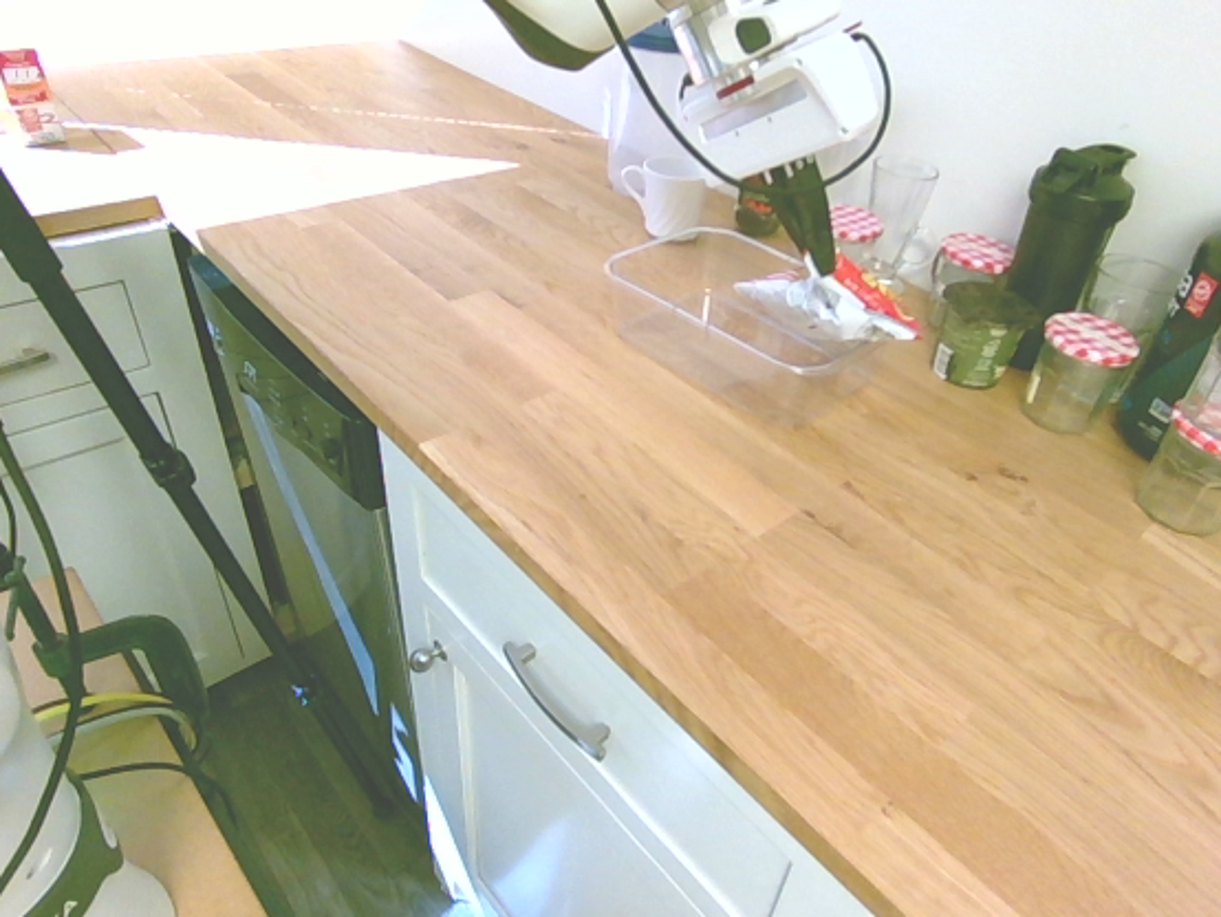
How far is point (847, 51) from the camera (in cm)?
59.3
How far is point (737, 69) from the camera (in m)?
0.642
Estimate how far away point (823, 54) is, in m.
0.585
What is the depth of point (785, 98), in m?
0.632
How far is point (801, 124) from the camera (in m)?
0.629
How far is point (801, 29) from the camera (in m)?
0.587
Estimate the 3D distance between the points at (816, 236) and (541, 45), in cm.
25.8
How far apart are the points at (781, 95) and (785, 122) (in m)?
0.019
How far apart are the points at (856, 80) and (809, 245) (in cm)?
14.2
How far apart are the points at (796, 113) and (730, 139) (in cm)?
8.7
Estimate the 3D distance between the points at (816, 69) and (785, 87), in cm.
4.5
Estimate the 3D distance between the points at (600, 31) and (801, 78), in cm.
14.4
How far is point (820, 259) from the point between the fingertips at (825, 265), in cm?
1.6
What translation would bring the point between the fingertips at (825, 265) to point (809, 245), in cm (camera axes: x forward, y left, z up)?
-1.4, 1.5, 1.3
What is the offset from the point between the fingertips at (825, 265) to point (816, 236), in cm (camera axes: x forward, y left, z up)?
-2.2, 1.1, 1.9
